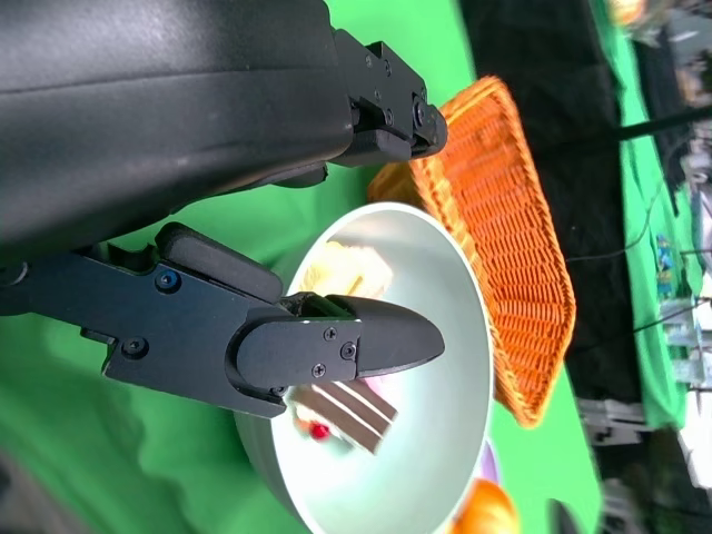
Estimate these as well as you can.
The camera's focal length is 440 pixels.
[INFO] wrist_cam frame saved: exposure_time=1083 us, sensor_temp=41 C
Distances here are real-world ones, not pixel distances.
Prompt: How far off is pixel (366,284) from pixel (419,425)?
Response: Just about 0.125 m.

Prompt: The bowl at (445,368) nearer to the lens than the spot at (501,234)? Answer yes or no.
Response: Yes.

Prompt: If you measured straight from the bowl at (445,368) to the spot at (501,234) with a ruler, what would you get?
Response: The distance is about 0.202 m.

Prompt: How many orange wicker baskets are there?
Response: One

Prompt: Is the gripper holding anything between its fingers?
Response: No, nothing is between its fingers

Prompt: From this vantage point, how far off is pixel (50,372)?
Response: Depth: 0.210 m.

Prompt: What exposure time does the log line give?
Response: The log line gives an exposure time of 1083 us.

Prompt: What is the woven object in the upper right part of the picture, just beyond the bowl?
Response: An orange wicker basket

